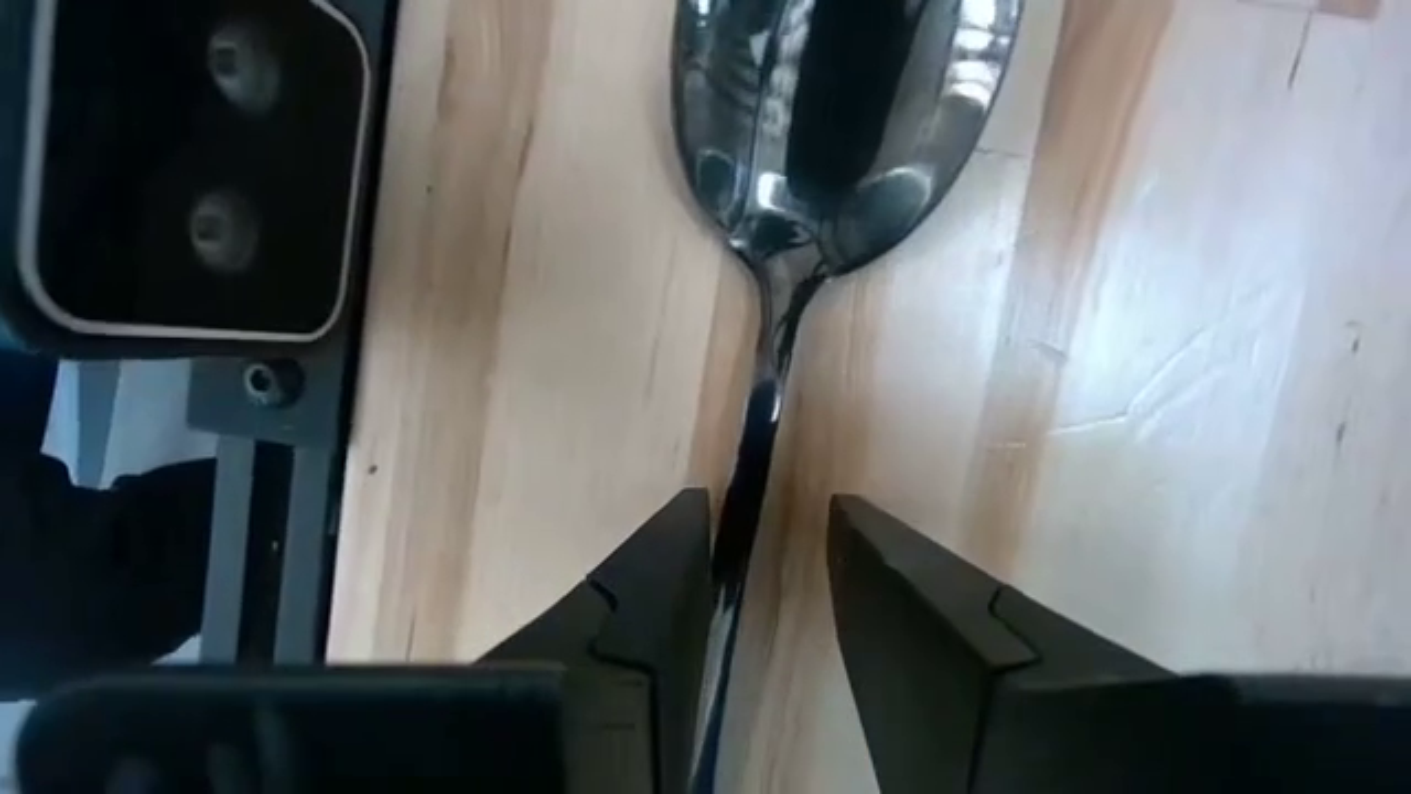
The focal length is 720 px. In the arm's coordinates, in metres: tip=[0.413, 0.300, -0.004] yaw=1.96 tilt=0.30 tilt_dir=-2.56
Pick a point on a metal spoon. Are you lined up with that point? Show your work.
Metal spoon: pixel (845, 111)
Where the gripper would land: (775, 524)
Gap right in the picture ≈ 0.008 m
Gap up in the picture ≈ 0.057 m
Picture right, in the arm's axes = (cos(yaw), sin(yaw)) = (cos(1.96), sin(1.96)) = (-0.379, 0.925)
Picture up, in the arm's axes = (-sin(yaw), cos(yaw)) = (-0.925, -0.379)
Move = gap right × picture right + gap up × picture up = 0.008 × (-0.379, 0.925) + 0.057 × (-0.925, -0.379) = (-0.056, -0.014) m
Goal = tip + move = (0.413, 0.300) + (-0.056, -0.014) = (0.357, 0.286) m
Distance to move = √((-0.056)² + (-0.014)²) = 0.058 m
Lined up (within 0.02 m)? 0.058 ≥ 0.02, so no
